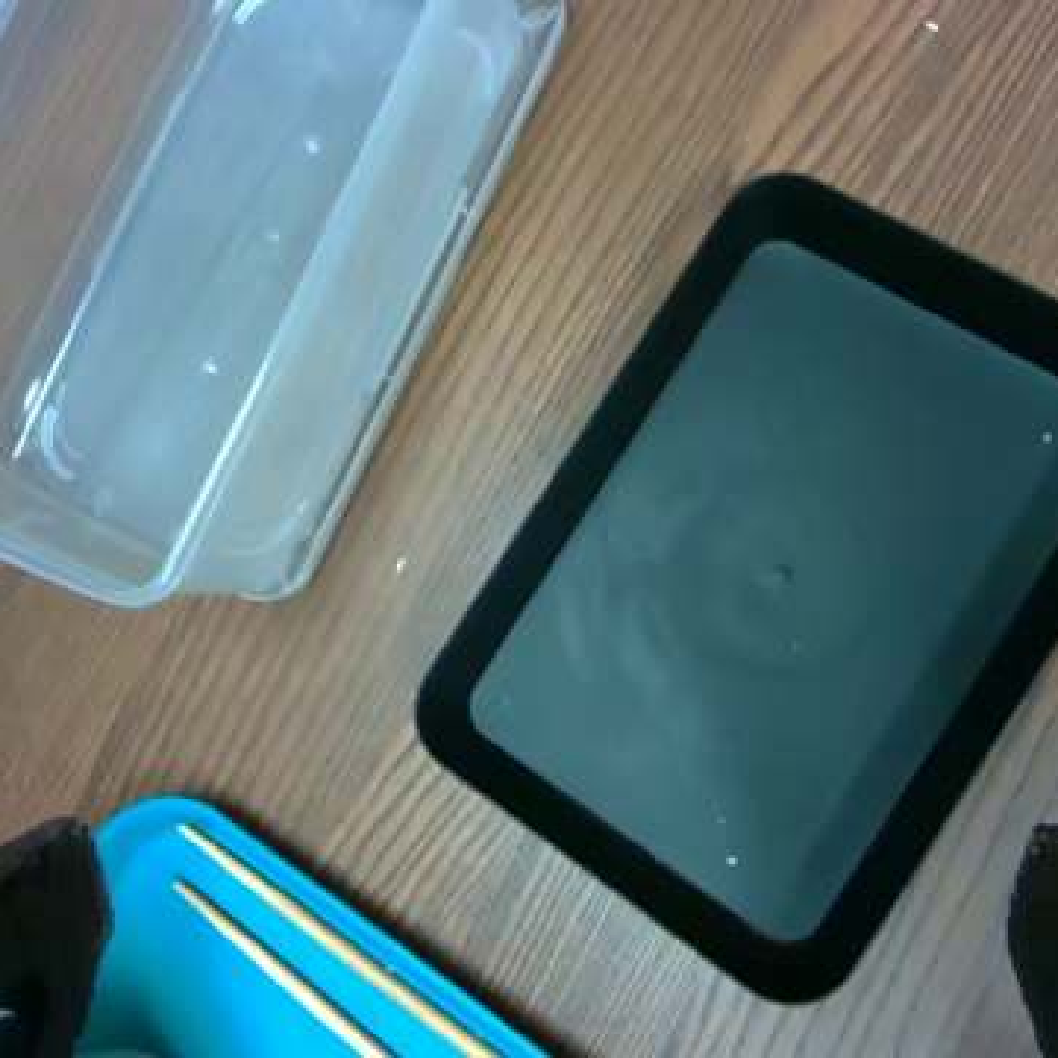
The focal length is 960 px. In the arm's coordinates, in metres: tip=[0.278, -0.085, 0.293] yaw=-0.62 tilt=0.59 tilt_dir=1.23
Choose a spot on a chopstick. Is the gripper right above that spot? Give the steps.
Chopstick: pixel (218, 853)
Going straight down, the gripper lands at: (690, 711)
Offset right in the picture ≈ -0.206 m
Offset up in the picture ≈ -0.065 m
Picture right, in the arm's axes = (cos(yaw), sin(yaw)) = (cos(-0.62), sin(-0.62)) = (0.814, -0.581)
Picture up, in the arm's axes = (-sin(yaw), cos(yaw)) = (0.581, 0.814)
Move = offset right × picture right + offset up × picture up = -0.206 × (0.814, -0.581) + (-0.065) × (0.581, 0.814) = (-0.205, 0.067) m
Target = tip + move = (0.278, -0.085) + (-0.205, 0.067) = (0.073, -0.018) m
Length of the move = √((-0.205)² + 0.067²) = 0.216 m
Lined up (within 0.02 m)? 0.216 ≥ 0.02, so no
